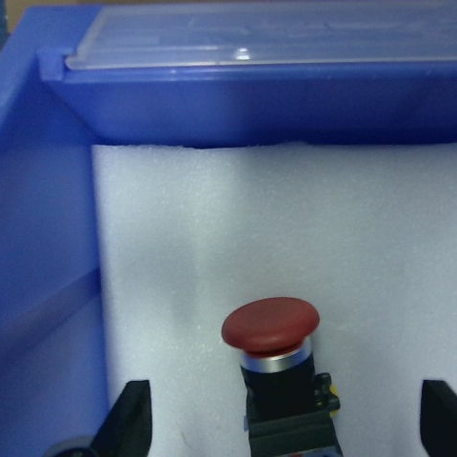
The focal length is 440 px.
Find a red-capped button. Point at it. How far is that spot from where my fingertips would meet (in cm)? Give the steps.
Where the fingertips would meet: at (290, 388), depth ~ 16.0 cm
Red-capped button: at (268, 327), depth ~ 16.2 cm
Ahead = object depth - fingertip depth = 16.2 - 16.0 = 0.2 cm
Right of the fingertips ~ -0.8 cm
Down from the fingertips ~ -2.2 cm
Straight-line distance = sqrt(ahead**2 + right**2 + down**2) = sqrt(0.2**2 + (-0.8)**2 + (-2.2)**2) = 2.3 cm
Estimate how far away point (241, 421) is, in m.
0.20
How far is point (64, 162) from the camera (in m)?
0.16
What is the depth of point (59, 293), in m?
0.16
